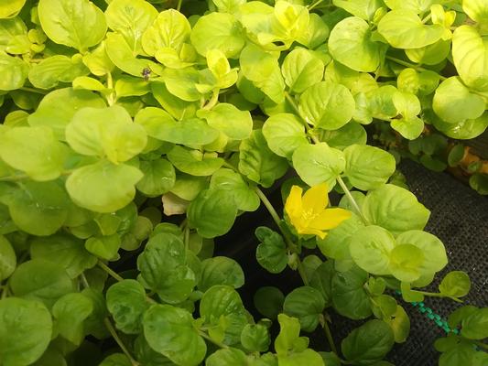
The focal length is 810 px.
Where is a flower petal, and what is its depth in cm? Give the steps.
Pixel: (330, 219)
Edges: (309, 226), (350, 212)
Size in the image = √((350 − 309)² + (226 − 212)²) = 43 px
True size ≈ 1.4 cm
Distance from the camera = focal length × true size / size in the image = 810 × 1.4 / 43 = 26.4 cm
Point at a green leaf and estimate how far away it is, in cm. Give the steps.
Pixel: (175, 128)
Edges: (135, 117), (215, 138)
Size in the image = √((215 − 135)² + (138 − 117)²) = 83 px
True size ≈ 2.8 cm
Distance from the camera = focal length × true size / size in the image = 810 × 2.8 / 83 = 27.3 cm
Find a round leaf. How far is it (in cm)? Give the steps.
Pixel: (103, 186)
Edges: (67, 189), (141, 177)
Size in the image = √((141 − 67)² + (189 − 177)²) = 75 px
True size ≈ 2.1 cm
Distance from the camera = focal length × true size / size in the image = 810 × 2.1 / 75 = 22.7 cm
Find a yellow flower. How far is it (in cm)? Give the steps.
Pixel: (313, 210)
Edges: (287, 199), (340, 222)
Size in the image = √((340 − 287)² + (222 − 199)²) = 58 px
True size ≈ 1.9 cm
Distance from the camera = focal length × true size / size in the image = 810 × 1.9 / 58 = 26.5 cm
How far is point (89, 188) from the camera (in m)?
0.230
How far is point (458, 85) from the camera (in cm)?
30.3
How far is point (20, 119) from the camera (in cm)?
29.4
